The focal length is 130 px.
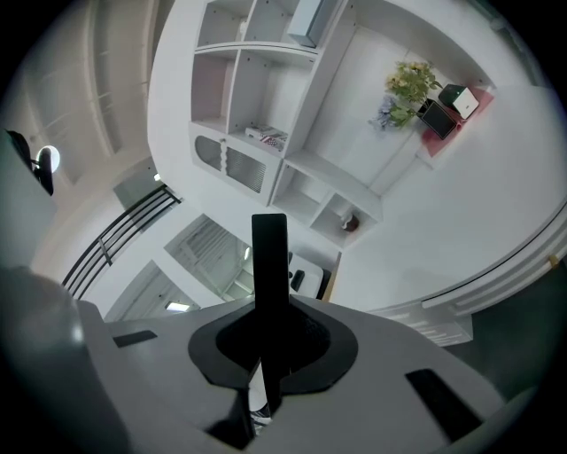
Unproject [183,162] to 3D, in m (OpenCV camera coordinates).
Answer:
(-1.190, -0.782, 1.300)

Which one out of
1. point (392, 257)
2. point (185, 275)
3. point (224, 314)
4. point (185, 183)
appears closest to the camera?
point (224, 314)

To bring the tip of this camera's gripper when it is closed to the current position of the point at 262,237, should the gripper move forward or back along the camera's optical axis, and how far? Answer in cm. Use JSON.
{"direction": "back", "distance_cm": 1.9}

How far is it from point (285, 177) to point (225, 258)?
12.347 feet

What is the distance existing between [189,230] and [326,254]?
1908mm

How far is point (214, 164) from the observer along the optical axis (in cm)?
72.3

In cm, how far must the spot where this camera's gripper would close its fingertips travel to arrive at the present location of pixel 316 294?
93.9

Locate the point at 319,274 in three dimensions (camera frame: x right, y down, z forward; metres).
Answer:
(0.290, 0.372, 1.009)

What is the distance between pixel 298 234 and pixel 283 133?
0.818 metres

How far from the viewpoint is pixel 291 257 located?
1.064m

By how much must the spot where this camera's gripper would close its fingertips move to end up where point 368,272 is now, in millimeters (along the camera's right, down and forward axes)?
(319, 110, 316)

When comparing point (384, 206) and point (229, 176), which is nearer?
point (384, 206)

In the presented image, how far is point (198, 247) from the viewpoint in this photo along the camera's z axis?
2.419 metres

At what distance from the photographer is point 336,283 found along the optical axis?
0.592 meters

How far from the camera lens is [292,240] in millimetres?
1302

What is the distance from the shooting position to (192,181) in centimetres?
145.7

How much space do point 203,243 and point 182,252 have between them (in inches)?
18.39

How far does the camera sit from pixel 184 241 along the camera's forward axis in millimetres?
1886

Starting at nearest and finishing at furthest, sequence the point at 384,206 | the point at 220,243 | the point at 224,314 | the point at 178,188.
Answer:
the point at 224,314, the point at 384,206, the point at 178,188, the point at 220,243

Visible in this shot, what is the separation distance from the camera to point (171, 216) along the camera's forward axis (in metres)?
1.686

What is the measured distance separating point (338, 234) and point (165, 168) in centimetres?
255.9

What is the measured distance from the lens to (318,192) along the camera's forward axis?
0.838m

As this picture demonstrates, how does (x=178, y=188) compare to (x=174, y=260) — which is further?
(x=178, y=188)

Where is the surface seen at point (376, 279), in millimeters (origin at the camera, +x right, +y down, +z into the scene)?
(304, 168, 363)

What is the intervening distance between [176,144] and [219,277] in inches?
157.87

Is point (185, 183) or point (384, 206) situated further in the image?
point (185, 183)

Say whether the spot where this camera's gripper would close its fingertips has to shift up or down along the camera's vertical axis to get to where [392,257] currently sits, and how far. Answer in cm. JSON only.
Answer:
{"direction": "down", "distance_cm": 4.2}
